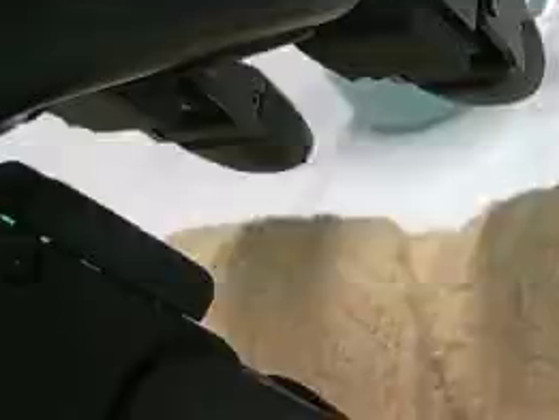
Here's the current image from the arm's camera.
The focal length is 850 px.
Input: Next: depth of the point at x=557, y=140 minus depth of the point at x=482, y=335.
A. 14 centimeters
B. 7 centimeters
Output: A.
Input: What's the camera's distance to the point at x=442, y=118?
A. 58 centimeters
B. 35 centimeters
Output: B.
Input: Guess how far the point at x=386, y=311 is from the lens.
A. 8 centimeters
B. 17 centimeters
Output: B.
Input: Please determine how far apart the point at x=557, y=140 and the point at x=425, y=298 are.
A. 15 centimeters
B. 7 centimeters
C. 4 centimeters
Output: A.
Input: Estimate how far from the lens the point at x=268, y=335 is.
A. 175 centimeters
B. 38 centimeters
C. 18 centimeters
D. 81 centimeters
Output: C.
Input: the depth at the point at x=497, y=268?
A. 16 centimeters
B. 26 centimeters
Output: A.
